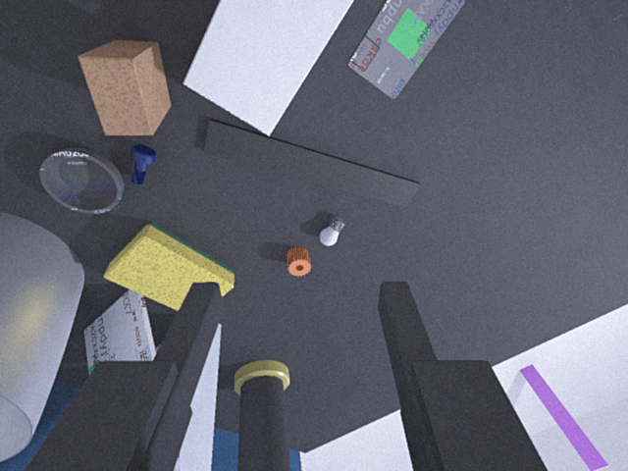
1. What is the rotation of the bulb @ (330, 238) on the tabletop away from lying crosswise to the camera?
56°
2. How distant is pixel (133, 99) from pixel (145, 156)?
7.8 centimetres
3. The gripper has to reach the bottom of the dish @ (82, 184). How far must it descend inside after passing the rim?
1.5 centimetres
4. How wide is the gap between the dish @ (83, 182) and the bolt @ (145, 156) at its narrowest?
0.7 centimetres
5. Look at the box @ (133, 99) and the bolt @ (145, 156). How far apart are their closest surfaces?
3.1 centimetres
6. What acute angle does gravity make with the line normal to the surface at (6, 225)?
81°
